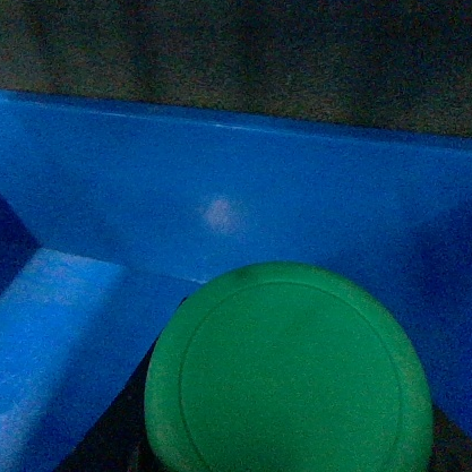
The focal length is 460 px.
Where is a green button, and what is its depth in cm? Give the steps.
Position in the image: (289, 370)
Endpoints: (149, 366), (421, 366)
Size in pixels = 421 - 149 = 272 px
Physical size: about 4.0 cm
Depth = focal length * physical size / size in pixels = 460 * 4.0 / 272 = 6.8 cm
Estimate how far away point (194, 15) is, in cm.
26.9
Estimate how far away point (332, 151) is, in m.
0.273
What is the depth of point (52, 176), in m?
0.374
